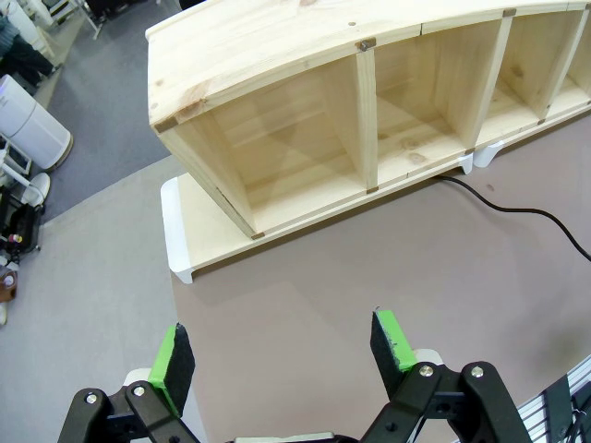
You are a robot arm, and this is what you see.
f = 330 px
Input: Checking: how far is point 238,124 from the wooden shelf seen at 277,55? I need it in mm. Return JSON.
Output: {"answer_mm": 285}
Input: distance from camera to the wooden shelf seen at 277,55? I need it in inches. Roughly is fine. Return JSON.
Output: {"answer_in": 11}
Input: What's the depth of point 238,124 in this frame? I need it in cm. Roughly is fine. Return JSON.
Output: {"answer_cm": 54}
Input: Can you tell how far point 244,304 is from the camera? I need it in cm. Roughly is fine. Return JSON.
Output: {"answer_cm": 54}
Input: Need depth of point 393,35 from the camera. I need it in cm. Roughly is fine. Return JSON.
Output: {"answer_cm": 27}
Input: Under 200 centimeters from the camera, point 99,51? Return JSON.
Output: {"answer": false}
